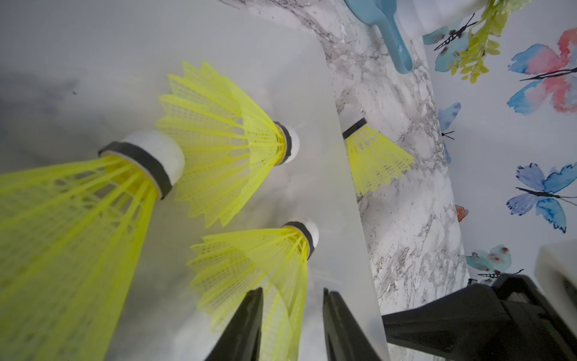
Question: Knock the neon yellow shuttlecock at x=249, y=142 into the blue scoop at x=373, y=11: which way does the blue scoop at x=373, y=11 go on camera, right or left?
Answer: right

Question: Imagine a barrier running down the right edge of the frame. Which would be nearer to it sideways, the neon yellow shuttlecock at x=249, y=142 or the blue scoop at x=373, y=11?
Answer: the blue scoop

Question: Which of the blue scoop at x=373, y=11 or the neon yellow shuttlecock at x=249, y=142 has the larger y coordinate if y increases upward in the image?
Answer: the blue scoop

